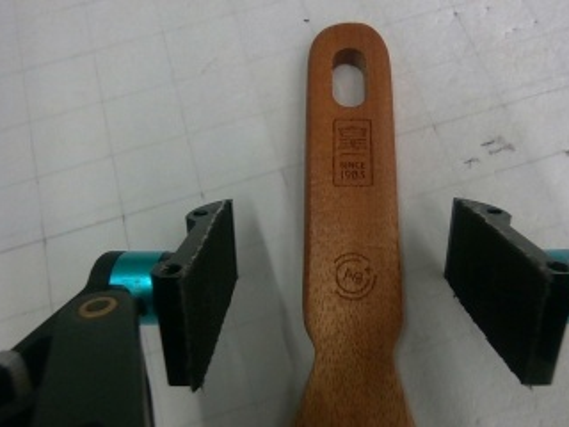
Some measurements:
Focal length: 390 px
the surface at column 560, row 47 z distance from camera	11.8 centimetres
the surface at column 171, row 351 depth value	6.6 centimetres
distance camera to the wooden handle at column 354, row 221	10.0 centimetres
